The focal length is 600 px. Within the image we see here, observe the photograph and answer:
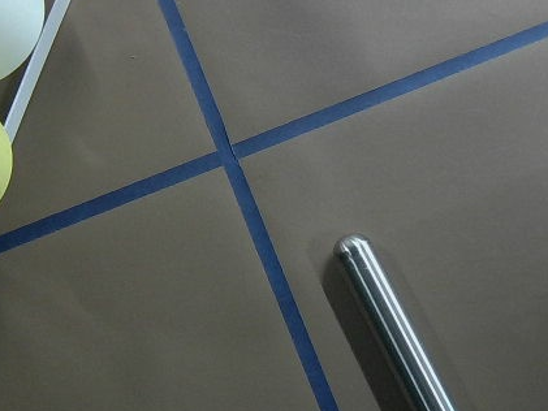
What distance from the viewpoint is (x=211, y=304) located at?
1.196 feet

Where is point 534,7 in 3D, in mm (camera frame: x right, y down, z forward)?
(169, -129, 376)

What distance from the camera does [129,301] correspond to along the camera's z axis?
366 millimetres

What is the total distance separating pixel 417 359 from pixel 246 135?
16.7 cm

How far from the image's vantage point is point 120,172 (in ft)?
1.226

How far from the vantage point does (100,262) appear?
369 mm

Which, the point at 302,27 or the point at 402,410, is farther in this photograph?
the point at 302,27

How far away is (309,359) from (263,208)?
3.67 inches

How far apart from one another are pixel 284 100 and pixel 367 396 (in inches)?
7.27

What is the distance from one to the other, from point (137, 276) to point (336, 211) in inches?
4.91

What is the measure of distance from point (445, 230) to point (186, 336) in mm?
167

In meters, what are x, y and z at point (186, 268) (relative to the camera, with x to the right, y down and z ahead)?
(-0.052, 0.037, 0.367)

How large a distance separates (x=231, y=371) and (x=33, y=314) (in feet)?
0.394

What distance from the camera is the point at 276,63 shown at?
1.237 feet

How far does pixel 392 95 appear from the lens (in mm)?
375

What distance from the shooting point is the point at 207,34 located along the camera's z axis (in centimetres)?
38.0

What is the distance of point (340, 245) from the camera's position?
0.358m

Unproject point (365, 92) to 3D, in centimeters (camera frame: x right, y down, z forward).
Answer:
(5.7, -7.1, 37.4)

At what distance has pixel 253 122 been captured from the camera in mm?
374
